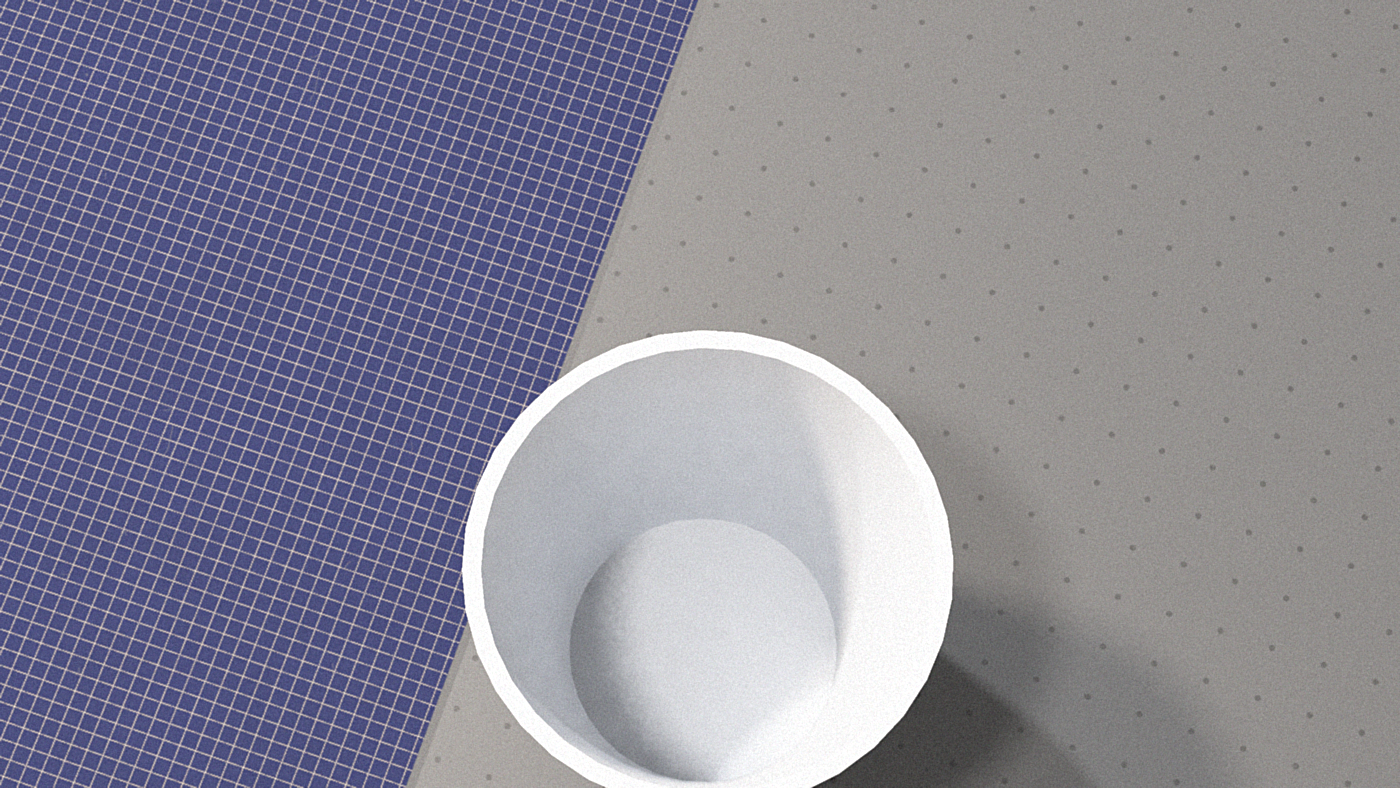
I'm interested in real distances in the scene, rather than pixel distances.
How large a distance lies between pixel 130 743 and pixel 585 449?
89.0 cm

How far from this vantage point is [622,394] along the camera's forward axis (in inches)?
18.91

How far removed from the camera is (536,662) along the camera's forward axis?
492 millimetres

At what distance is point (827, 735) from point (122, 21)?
3.384ft

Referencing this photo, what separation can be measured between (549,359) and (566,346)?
0.01 m

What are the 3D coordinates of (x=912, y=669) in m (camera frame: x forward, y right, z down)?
(0.455, 0.035, 0.046)

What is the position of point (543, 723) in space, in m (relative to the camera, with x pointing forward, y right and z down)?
(0.452, -0.026, 0.055)

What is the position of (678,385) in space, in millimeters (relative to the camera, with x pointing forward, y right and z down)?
(483, -4, -2)

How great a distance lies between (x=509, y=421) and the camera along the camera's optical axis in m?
1.38

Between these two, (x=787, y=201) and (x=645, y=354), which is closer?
(x=645, y=354)

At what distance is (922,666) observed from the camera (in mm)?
456

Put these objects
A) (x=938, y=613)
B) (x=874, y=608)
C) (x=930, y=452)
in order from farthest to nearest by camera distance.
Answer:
(x=930, y=452), (x=874, y=608), (x=938, y=613)

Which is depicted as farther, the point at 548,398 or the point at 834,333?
the point at 834,333

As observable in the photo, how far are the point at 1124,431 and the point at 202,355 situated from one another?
90.2cm

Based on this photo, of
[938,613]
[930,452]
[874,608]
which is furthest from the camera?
[930,452]

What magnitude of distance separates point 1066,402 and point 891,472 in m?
0.09

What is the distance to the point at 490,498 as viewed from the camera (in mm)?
463

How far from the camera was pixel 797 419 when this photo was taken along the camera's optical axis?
0.49 meters

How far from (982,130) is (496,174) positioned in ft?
2.84

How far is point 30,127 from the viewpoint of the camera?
1.42 m

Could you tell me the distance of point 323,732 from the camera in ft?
4.36

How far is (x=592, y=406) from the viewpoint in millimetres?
478
